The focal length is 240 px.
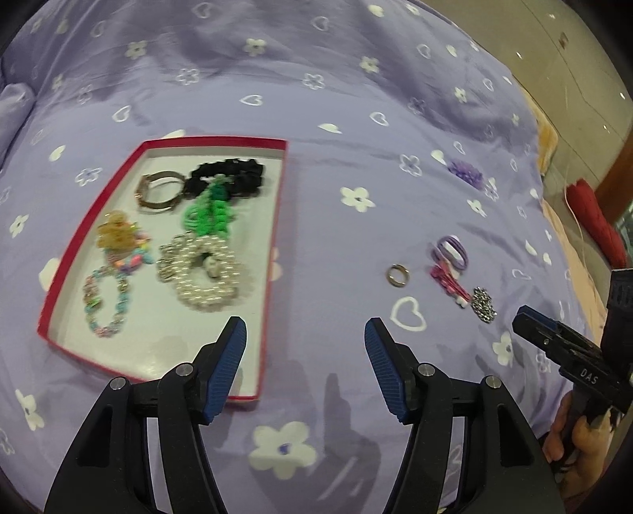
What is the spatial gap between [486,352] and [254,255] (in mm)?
257

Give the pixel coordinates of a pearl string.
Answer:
(206, 273)

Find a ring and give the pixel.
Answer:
(398,275)

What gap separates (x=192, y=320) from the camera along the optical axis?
6.79 inches

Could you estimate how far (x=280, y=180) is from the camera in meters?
0.254

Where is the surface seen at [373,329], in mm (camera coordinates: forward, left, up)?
(102, -30, -31)

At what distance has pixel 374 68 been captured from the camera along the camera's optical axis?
393mm

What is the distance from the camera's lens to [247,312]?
18.3 centimetres

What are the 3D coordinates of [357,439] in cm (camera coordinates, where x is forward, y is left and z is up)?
(12.9, -3.5, -12.1)

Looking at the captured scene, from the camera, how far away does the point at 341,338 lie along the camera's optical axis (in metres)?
0.183

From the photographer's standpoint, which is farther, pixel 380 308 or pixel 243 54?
pixel 243 54

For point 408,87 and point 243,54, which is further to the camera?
point 408,87

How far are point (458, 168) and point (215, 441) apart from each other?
1.691ft

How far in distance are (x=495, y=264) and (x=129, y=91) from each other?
67.7 centimetres

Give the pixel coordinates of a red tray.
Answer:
(79,253)

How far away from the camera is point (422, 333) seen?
19.7 centimetres

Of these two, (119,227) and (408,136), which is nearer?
(119,227)

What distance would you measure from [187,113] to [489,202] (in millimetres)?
555

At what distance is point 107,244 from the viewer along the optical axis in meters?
0.171

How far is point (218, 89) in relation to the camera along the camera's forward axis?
0.335 m

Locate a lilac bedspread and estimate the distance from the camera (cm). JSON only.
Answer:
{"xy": [356, 99], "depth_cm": 40.8}
